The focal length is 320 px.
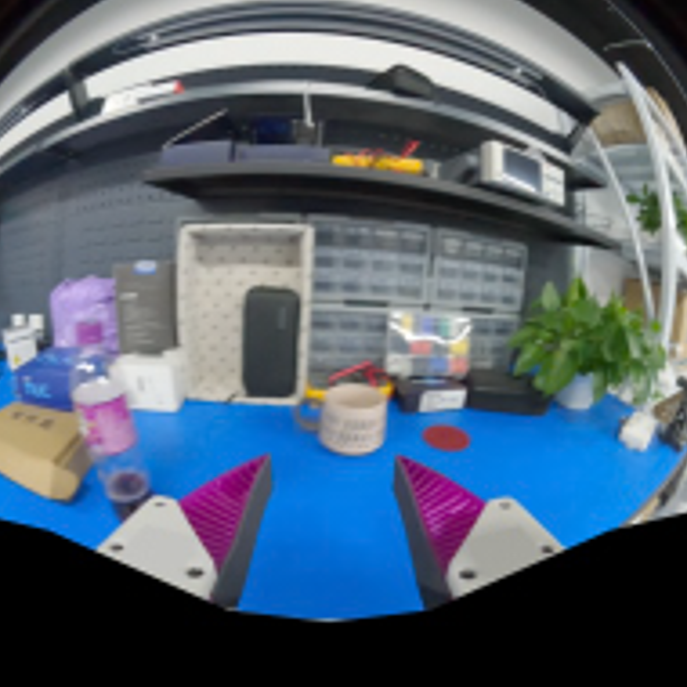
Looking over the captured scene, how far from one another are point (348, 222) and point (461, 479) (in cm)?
52.7

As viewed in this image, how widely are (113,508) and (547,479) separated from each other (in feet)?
1.97

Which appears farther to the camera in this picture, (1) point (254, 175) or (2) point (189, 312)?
(2) point (189, 312)

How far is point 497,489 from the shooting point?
0.38m

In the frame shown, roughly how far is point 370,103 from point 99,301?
2.438 ft

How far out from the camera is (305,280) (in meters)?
0.56

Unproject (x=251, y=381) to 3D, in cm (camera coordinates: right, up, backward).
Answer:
(-18.1, -7.5, -60.3)

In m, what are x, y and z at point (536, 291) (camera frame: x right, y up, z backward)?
(0.656, 0.171, -0.913)

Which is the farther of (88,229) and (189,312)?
(88,229)

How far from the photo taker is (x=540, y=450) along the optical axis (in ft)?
1.56

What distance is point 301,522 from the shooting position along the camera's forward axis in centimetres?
32.8

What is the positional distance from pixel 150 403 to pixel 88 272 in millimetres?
557

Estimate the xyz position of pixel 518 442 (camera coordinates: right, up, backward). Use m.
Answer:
(0.330, -0.187, -0.506)

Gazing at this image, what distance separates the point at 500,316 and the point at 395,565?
2.151 ft

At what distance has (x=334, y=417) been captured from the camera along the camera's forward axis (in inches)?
17.83

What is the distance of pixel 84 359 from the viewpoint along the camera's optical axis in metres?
0.21

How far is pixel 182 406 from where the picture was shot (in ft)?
1.86

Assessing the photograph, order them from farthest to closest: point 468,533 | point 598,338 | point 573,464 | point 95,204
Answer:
point 95,204 > point 598,338 > point 573,464 > point 468,533

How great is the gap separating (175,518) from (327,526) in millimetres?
290

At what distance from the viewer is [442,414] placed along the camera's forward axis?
62.3 centimetres

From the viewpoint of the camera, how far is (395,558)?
0.911ft

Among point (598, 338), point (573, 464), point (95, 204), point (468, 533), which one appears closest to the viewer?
point (468, 533)
